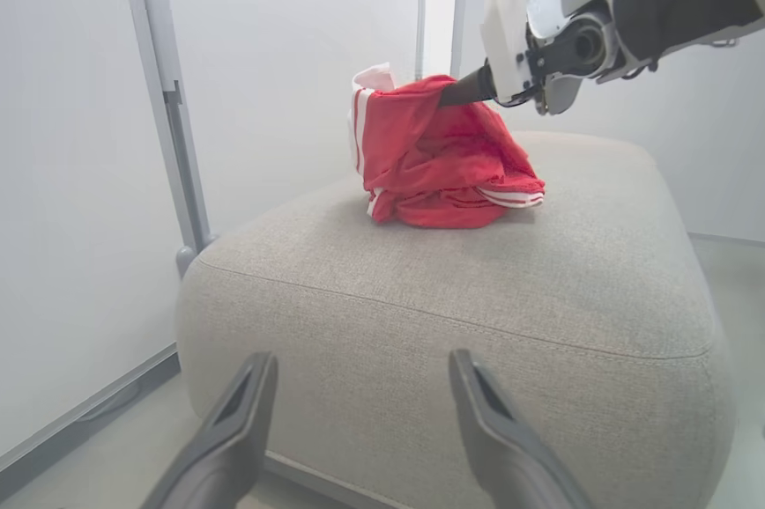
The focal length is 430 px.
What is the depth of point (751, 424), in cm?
62.3
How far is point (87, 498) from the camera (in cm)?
53.5
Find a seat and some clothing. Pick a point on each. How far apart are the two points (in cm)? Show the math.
Seat: pixel (467, 286), depth ≈ 34.2 cm
Clothing: pixel (441, 164), depth ≈ 40.3 cm
Offset across the image ≈ 11.8 cm
Depth offset = 40.3 − 34.2 = 6.1 cm
Distance = √(offset across the image² + depth offset²) = √(11.8² + 6.1²) = 13.3 cm
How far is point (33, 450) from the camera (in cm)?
59.9
